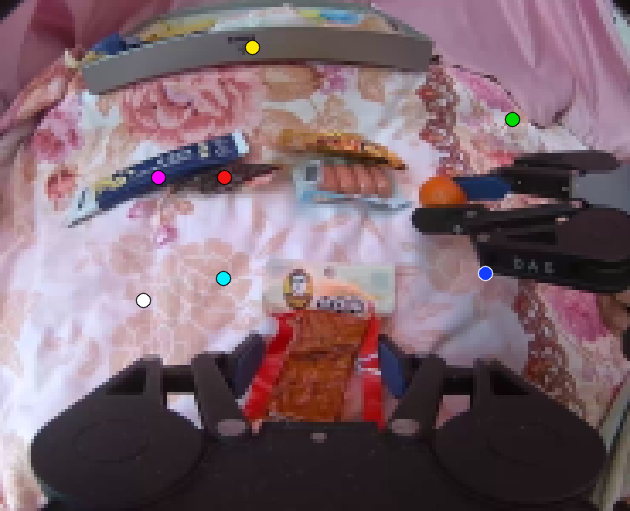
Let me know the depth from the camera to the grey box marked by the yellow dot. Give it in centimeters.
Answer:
about 19.4 centimeters
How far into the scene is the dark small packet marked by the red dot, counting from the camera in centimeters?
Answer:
about 20.6 centimeters
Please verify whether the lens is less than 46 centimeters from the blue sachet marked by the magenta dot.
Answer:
yes
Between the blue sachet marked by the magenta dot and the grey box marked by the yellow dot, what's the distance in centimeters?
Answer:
about 13.7 centimeters
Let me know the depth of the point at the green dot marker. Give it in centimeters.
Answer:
about 26.1 centimeters
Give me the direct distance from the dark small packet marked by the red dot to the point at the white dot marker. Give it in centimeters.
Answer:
about 10.7 centimeters
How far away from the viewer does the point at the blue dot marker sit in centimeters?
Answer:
about 18.7 centimeters
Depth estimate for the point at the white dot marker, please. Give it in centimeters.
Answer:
about 16.2 centimeters
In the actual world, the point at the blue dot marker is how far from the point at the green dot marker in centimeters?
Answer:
about 22.7 centimeters
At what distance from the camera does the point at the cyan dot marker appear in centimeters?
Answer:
about 17.8 centimeters
